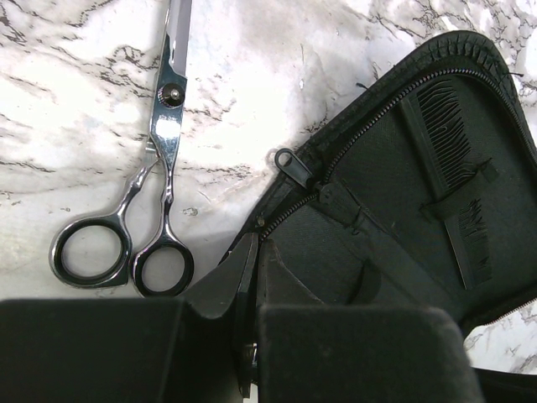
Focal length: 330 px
[request] which way does the strap located at column 487, row 172 need to move to get to the plain scissors located at column 166, row 126? left or right?
Options: left | right
[reply] left
[request] Which side is the plain scissors located at column 166, row 126 on compared to the black comb located at column 445, row 143 in the image, right or left?
Options: left | right
[reply] left
[request] What depth direction, closer to the camera or farther from it, takes the strap located at column 487, row 172 to the plain scissors located at column 166, row 126?
Options: closer | farther
[reply] closer
[request] In the direction the gripper is pointing, would moving 7 cm take the fingertips beyond the black comb located at column 445, row 143?
Options: Yes | No
[reply] Yes
